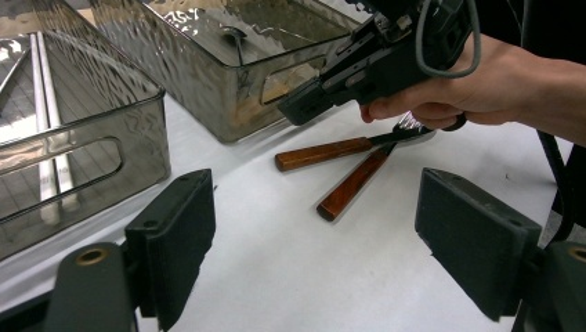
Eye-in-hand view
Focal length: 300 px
Question: Give me the range from the camera to the wooden handles at (329,152). Tell me briefly.
Answer: Somewhere near 27.0 centimetres.

Question: am i right that the surface at (489,155) is further from camera than the surface at (268,170)
Answer: Yes

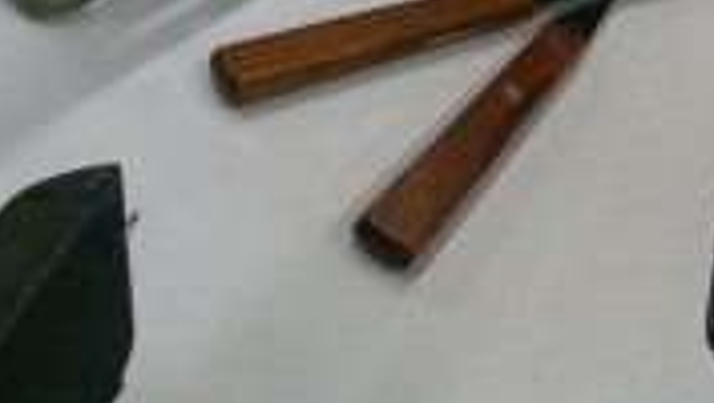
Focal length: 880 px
Question: Give me the range from the camera to the knife at (369,38). Tell me briefly.
Answer: Somewhere near 23.3 centimetres.

Question: am i right that the surface at (659,304) is further from camera than the surface at (352,10)
Answer: No

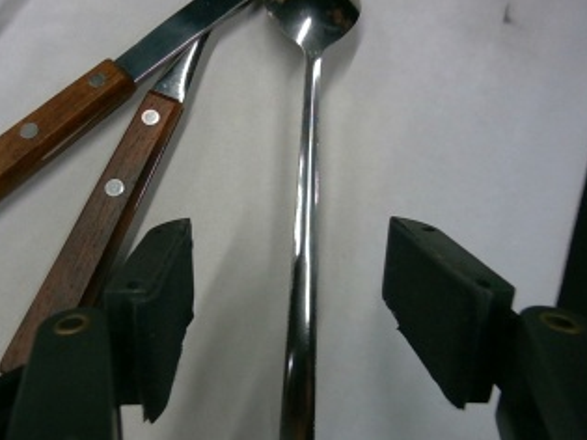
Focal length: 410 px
Question: Give me the range from the camera to the long spoon at (302,256). Tell me briefly.
Answer: Somewhere near 13.4 centimetres.

Question: am i right that the surface at (274,23) is further from camera than the surface at (232,366)
Answer: Yes

